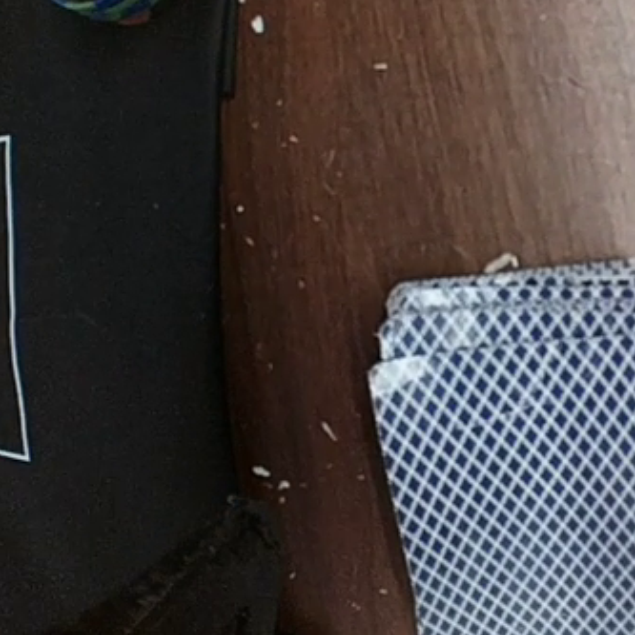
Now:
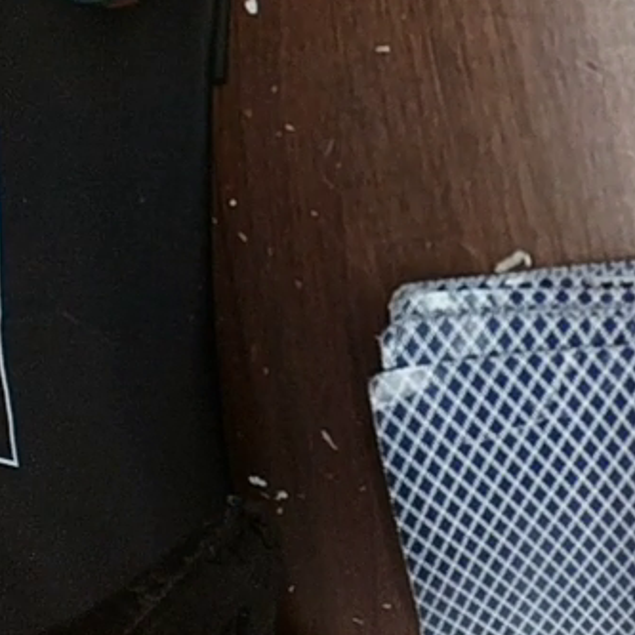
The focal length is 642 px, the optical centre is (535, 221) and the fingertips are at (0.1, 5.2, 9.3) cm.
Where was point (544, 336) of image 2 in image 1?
[529, 329]
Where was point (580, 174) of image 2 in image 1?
[563, 182]
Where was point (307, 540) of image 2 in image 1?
[308, 527]
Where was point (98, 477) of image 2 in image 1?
[107, 470]
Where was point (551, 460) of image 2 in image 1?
[536, 445]
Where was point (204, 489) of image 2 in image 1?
[209, 480]
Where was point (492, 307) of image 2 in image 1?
[482, 303]
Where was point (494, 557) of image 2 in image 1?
[484, 537]
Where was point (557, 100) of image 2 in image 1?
[542, 113]
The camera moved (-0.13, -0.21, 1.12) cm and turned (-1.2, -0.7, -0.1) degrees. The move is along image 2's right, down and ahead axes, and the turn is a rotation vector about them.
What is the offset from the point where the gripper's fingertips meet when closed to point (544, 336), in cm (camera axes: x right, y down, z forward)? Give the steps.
Same point in image 1: (529, 329)
Lens distortion: small
With the camera's turn undone = (529, 329) rotated by (1.2, 0.7, 0.1) degrees = (537, 315)
Shift in y = 315 - 336 = -21 px
Pixels from centre = 315 - 221 = 94 px
Depth = (focal length * move down - pixels from centre * move ahead) / shift = (642 * (-0.21) - 94 * 1.12) / (-21) = (-134.82 - 105.28) / (-21) = -240.1 / (-21) = 11.4 cm
Right of the camera = (x - centre x) * depth / focal length = (544 - 535) * 11.4 / 642 = 0.2 cm
Down from the camera = (y - centre y) * depth / focal length = (336 - 221) * 11.4 / 642 = 2.0 cm
Offset = (right, down, depth) - fingertips = (0.2, 2.0, 11.4) - (0.1, 5.2, 9.3) = (0.1, -3.2, 2.1) cm
Between the fingers? no
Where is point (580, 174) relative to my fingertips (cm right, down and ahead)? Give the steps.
Same point in image 1: (563, 182)
Lens distortion: small
With the camera's turn undone = (563, 182) rotated by (1.2, 0.7, 0.1) degrees = (571, 169)
Shift in x = 571 - 580 = -9 px, too small to triangulate
Depth ≈ 13.8 cm
Right of the camera = (x - centre x) * depth / focal length = (580 - 535) * 13.8 / 642 = 1.0 cm
Down from the camera = (y - centre y) * depth / focal length = (174 - 221) * 13.8 / 642 = -1.0 cm
Offset = (right, down, depth) - fingertips = (1.0, -1.0, 13.8) - (0.1, 5.2, 9.3) = (0.9, -6.2, 4.5) cm
Between the fingers? no
